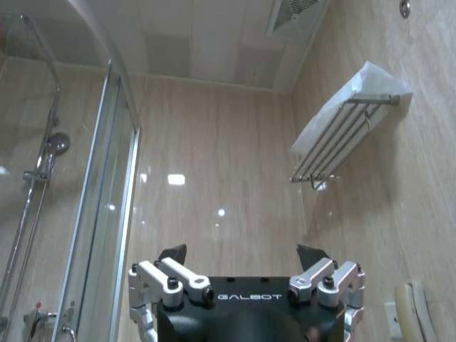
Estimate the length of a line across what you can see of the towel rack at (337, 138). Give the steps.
Real size ≈ 54.8 cm
Endpoints: (299, 182), (378, 94)
Apparent size = √((378 − 299)² + (182 − 94)²) = 118 px
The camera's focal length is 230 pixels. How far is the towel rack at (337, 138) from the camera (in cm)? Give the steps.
Depth = focal length × real size / apparent size = 230 × 54.8 / 118 = 106.8 cm
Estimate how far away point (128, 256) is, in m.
1.258
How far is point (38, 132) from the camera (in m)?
1.371
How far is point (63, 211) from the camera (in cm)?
126.8
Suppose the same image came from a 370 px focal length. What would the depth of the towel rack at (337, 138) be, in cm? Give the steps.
Depth = focal length × real size / apparent size = 370 × 54.8 / 118 = 171.8 cm
